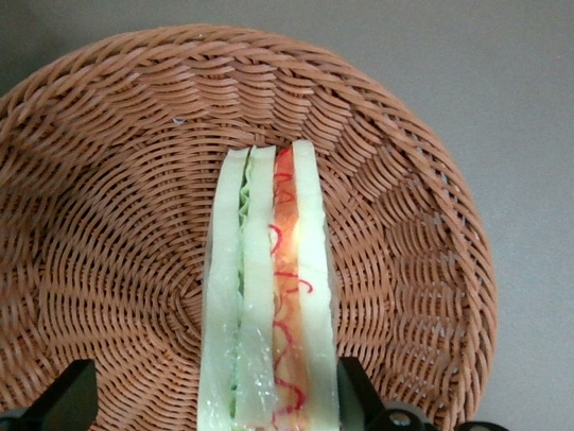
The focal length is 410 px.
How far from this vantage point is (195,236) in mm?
239

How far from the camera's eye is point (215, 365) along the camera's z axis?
0.471 ft

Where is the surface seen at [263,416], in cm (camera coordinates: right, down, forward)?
(-0.8, 6.7, 13.4)

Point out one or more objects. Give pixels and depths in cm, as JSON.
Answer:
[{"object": "round reddish-brown basket", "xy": [91, 208], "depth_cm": 23.7}, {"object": "sandwich", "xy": [273, 326], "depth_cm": 15.3}]

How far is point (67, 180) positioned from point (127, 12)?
10.3 centimetres

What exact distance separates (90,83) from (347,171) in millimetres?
138

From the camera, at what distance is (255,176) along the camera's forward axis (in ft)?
0.675

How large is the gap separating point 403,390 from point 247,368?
13.3 centimetres

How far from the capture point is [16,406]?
22.9 centimetres

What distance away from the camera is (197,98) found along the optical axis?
0.218m

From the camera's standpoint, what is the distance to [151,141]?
0.768ft

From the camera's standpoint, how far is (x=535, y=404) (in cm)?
27.1

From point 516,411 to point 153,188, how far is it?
0.275 meters

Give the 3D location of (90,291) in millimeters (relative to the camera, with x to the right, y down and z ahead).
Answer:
(-118, 46, 242)

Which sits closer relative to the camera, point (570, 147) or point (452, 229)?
point (452, 229)

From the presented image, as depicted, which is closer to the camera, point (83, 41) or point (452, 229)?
point (452, 229)

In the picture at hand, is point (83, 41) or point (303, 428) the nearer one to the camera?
point (303, 428)

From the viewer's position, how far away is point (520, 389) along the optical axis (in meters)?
0.270
